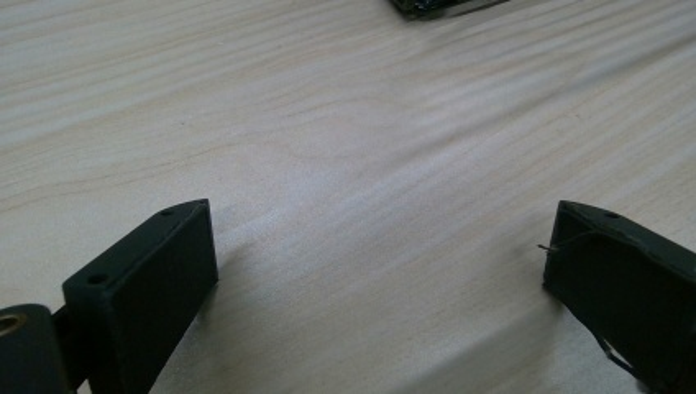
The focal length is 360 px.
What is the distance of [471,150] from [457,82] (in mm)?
30

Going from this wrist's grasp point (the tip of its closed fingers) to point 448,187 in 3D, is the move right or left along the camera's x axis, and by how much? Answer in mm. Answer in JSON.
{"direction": "right", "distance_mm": 22}

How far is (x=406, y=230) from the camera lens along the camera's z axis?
0.346 feet

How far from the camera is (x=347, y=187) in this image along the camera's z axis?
11.2 cm

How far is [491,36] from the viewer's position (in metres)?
0.141

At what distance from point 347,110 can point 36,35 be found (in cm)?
13.4

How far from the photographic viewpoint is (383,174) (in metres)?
0.114

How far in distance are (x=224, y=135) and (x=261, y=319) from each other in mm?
63

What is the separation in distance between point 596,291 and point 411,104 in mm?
81

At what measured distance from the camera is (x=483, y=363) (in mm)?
89

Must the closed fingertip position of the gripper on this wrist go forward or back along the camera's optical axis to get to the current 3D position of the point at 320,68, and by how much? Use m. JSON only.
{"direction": "forward", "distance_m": 0.021}

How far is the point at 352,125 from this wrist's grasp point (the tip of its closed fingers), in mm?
34

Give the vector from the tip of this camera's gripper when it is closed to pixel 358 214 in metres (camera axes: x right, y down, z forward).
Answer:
(-0.006, -0.002, -0.006)

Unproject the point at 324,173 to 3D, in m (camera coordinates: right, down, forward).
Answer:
(-0.008, -0.008, 0.115)

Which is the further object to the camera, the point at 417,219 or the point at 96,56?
the point at 96,56

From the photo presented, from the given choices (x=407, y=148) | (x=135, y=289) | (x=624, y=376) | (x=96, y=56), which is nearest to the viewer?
(x=135, y=289)

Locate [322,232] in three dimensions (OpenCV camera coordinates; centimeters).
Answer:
(-0.8, 1.0, 10.6)

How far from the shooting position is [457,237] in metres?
0.104

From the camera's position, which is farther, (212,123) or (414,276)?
(212,123)

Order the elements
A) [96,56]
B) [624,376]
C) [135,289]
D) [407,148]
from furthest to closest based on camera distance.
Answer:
[96,56] → [407,148] → [624,376] → [135,289]

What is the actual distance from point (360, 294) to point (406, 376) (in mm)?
23

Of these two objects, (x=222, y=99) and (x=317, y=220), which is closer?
(x=317, y=220)

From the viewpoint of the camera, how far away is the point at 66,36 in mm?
145

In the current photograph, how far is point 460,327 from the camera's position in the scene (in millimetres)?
93

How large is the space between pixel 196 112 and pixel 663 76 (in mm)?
172

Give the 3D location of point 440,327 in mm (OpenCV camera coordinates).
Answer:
(24, 34, 93)

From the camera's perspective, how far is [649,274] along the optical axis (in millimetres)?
60
